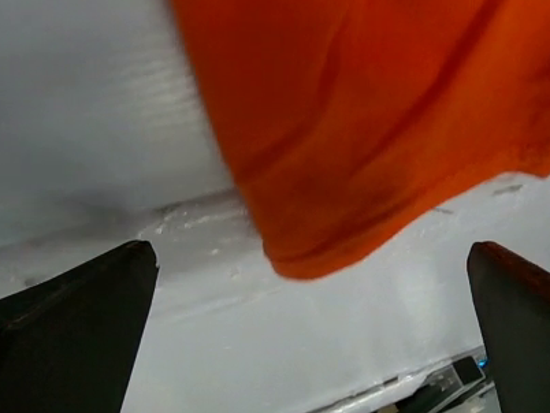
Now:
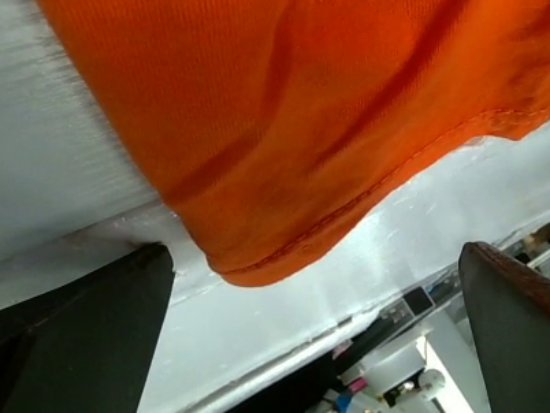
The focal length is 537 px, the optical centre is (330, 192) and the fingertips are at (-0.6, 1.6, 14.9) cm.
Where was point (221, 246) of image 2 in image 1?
[276, 228]
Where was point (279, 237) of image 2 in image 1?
[325, 232]
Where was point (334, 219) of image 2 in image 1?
[373, 225]
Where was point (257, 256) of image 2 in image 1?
[305, 246]
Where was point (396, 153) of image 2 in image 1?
[428, 171]
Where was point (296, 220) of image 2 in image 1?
[339, 219]
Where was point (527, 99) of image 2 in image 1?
[547, 138]
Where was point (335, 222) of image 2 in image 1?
[374, 228]
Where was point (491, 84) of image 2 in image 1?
[514, 121]
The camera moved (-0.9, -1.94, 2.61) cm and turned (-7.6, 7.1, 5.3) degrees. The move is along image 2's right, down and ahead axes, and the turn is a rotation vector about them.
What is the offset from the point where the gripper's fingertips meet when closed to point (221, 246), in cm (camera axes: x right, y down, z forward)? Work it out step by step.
In image 1: (276, 228)
Lens distortion: small
Without the rotation = (276, 228) rotated by (7.6, -7.1, -5.3) degrees = (208, 165)
Disparity in y = 165 - 246 = -81 px
Pixels from centre = 165 - 192 = -27 px
Depth = (focal length * move down - pixels from centre * move ahead) / disparity = (537 * (-1.94) - (-27) * 2.61) / (-81) = (-1041.78 - (-70.47)) / (-81) = -971.31 / (-81) = 12.0 cm
Right of the camera = (x - centre x) * depth / focal length = (221 - 330) * 12.0 / 537 = -2.4 cm
Down from the camera = (y - centre y) * depth / focal length = (246 - 192) * 12.0 / 537 = 1.2 cm
Offset = (right, down, depth) - fingertips = (-2.4, 1.2, 12.0) - (-0.6, 1.6, 14.9) = (-1.8, -0.4, -2.9) cm
Between the fingers? no
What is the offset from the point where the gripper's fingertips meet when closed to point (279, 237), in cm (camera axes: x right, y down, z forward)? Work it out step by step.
In image 1: (325, 232)
Lens distortion: small
Without the rotation = (325, 232) rotated by (7.6, -7.1, -5.3) degrees = (259, 164)
Disparity in y = 164 - 237 = -73 px
Pixels from centre = 164 - 192 = -28 px
Depth = (focal length * move down - pixels from centre * move ahead) / disparity = (537 * (-1.94) - (-28) * 2.61) / (-73) = (-1041.78 - (-73.08)) / (-73) = -968.7 / (-73) = 13.3 cm
Right of the camera = (x - centre x) * depth / focal length = (279 - 330) * 13.3 / 537 = -1.3 cm
Down from the camera = (y - centre y) * depth / focal length = (237 - 192) * 13.3 / 537 = 1.1 cm
Offset = (right, down, depth) - fingertips = (-1.3, 1.1, 13.3) - (-0.6, 1.6, 14.9) = (-0.7, -0.5, -1.6) cm
Between the fingers? maybe
